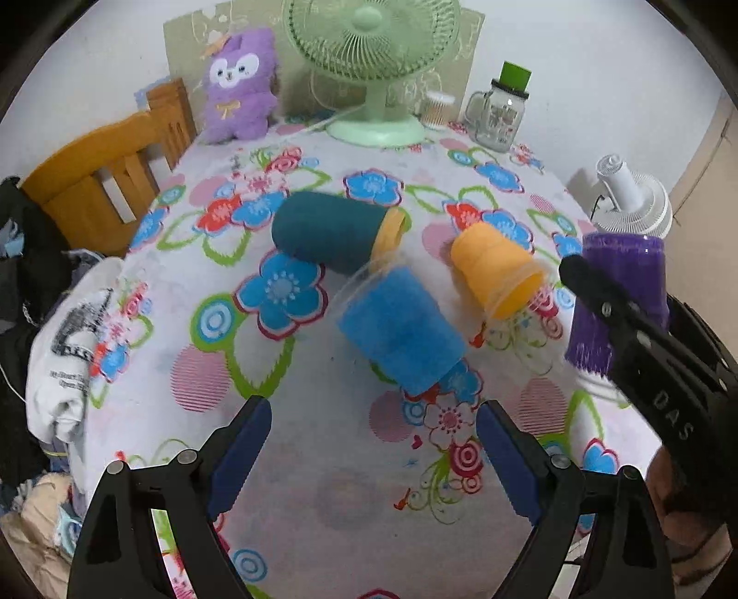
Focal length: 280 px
### What's the camera depth reading for the teal cup at (330, 229) (m)? Return JSON.
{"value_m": 0.215}

### Which lies at a shorter distance from the camera: the spot at pixel (222, 222) or the floral tablecloth at (323, 437)? Return JSON.
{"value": "floral tablecloth at (323, 437)"}

### camera to the blue cup at (398, 331) distance pls
Give it in m. Return JSON.
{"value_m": 0.164}

### Please report the distance between the lens and the orange cup at (495, 269). Give it in m. Return JSON.
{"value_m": 0.202}

### Quick one: depth of the spot at pixel (152, 370) (m)? Return JSON.
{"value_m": 0.190}

### From the viewpoint of this shot, is the spot at pixel (264, 228) under 0.69m away? Return JSON.
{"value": true}

### How far does the camera sit from the spot at pixel (229, 185) (m)? Return JSON.
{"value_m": 0.312}

### The spot at pixel (421, 424) and the spot at pixel (465, 193): which is further from the camera? Return JSON.
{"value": "spot at pixel (465, 193)"}

